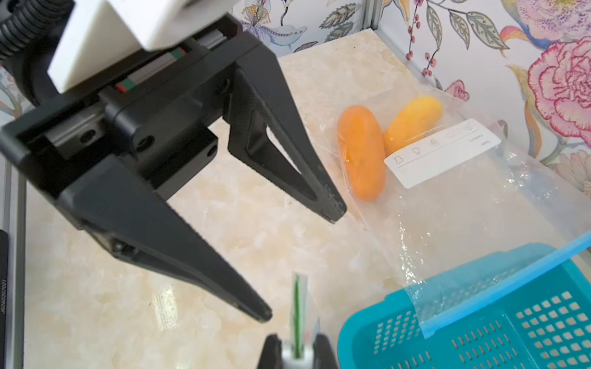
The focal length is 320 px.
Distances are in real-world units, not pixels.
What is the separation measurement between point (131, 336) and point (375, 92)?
1.732 ft

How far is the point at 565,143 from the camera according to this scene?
1.413ft

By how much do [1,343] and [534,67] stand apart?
2.495 ft

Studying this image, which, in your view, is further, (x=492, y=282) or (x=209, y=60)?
(x=492, y=282)

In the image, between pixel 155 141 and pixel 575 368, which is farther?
pixel 575 368

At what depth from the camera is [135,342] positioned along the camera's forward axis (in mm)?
406

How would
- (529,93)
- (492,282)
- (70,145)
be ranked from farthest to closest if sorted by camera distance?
(529,93)
(492,282)
(70,145)

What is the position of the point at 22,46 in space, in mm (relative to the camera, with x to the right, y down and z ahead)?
(-100, -47, 120)

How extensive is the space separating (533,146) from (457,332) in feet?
0.945

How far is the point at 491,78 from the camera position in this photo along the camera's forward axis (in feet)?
1.650

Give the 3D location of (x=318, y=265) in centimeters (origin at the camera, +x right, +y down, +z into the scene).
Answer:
(3.3, 10.3, 44.5)

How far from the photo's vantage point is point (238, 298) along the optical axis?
4.63 inches

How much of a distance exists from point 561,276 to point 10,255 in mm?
692

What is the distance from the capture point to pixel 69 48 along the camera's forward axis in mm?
94

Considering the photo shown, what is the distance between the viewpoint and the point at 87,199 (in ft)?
0.341

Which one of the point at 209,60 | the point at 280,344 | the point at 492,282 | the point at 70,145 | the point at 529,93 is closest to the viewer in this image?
the point at 280,344

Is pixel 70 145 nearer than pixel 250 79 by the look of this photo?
Yes

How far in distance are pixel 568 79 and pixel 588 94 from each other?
0.097 feet

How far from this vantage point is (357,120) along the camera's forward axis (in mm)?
479

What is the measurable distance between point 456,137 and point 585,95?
0.538ft

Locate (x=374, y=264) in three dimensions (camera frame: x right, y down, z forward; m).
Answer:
(0.109, 0.102, 0.443)

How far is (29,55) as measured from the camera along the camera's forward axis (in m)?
0.126

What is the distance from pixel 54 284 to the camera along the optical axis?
1.462 ft
